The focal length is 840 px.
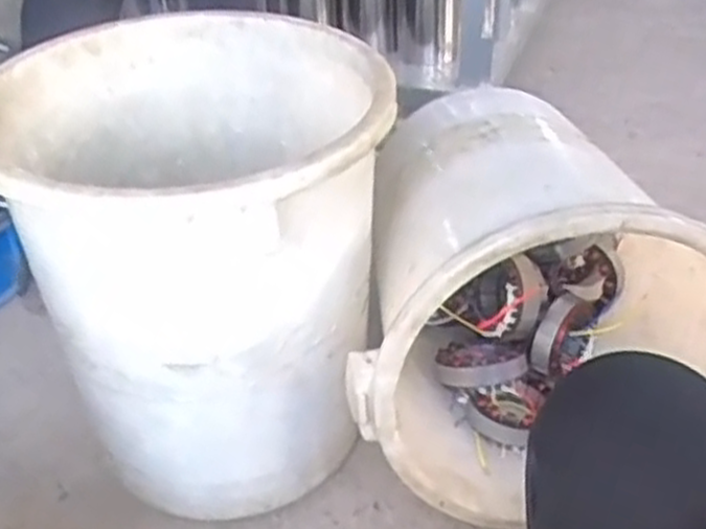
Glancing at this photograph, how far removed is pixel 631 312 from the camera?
1.071 metres

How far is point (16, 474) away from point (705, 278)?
0.863 m

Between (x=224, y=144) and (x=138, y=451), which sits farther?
(x=224, y=144)

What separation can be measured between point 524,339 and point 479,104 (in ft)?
1.114

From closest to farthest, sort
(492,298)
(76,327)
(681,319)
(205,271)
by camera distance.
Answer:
(205,271)
(76,327)
(681,319)
(492,298)

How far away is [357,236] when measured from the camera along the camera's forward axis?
885 millimetres

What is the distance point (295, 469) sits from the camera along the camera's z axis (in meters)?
0.963

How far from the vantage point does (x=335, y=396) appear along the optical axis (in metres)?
0.946

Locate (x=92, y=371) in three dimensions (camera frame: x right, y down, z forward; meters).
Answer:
(-0.264, 0.109, 0.866)

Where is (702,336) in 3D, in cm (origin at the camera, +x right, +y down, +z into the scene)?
(41.1, 8.4, 97.5)

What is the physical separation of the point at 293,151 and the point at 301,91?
0.086m

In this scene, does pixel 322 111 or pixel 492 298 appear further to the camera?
pixel 492 298

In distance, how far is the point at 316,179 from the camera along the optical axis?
2.292 ft

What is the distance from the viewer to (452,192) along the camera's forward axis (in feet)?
3.232

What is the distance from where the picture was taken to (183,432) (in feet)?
2.849

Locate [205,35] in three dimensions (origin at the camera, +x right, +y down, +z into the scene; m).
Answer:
(-0.176, -0.275, 0.999)

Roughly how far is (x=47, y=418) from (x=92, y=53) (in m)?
0.494

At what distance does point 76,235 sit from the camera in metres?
0.706

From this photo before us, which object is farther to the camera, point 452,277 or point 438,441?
point 438,441

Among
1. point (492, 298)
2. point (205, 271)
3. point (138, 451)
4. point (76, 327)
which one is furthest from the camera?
point (492, 298)

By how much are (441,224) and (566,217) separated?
0.780 feet

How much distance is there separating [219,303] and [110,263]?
0.099m

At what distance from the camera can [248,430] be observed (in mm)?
877
